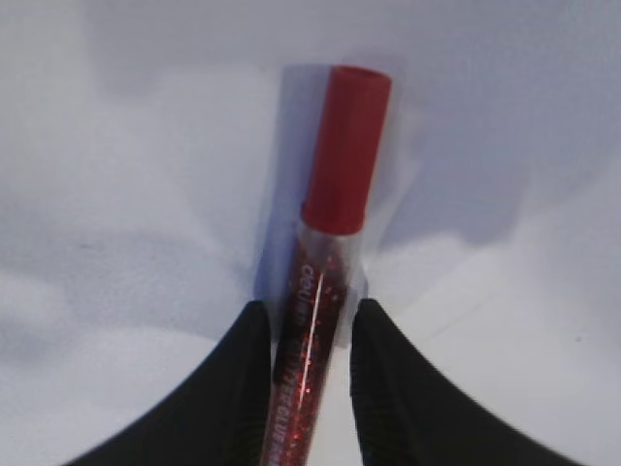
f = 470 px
**Question:** Tell me how far into the scene the point at (489, 125) sits, measured from the camera.
**Answer:** ~0.102 metres

**Question:** Need depth of the point at (213, 33) from the camera.
**Answer:** ~0.092 metres

**Question:** From this vantage point, how far off is the tube near (343, 146)?
**Answer:** ~0.093 metres

**Question:** Find the distance between the point at (574, 318) and the camera.
**Answer:** ~0.128 metres

**Question:** What's the 3D distance the tube near (343, 146) to the point at (157, 445)?
**Answer:** ~0.059 metres

**Question:** Depth ordering question: the point at (325, 51) in front of the point at (167, 425) relative to the camera? True or false?
**Answer:** false

**Question:** Give me the range from the camera to the point at (157, 445).
**Answer:** ~0.064 metres

